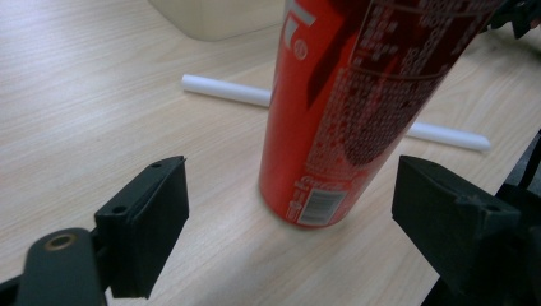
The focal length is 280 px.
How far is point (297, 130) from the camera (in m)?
0.10
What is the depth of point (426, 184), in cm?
7.7
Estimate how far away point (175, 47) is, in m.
0.25
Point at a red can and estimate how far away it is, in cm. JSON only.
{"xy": [369, 54], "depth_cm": 7.3}
